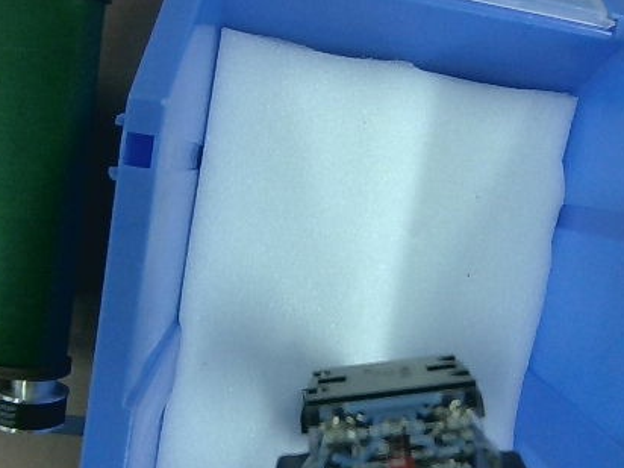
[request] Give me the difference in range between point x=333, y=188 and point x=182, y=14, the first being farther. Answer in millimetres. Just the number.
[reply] 85
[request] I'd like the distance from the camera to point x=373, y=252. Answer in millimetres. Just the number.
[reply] 331
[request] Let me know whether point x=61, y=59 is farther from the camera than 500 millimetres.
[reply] No
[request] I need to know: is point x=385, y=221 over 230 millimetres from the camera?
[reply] Yes
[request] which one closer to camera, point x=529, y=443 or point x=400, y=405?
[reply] point x=400, y=405
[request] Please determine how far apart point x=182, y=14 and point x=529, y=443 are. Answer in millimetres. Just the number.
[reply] 243
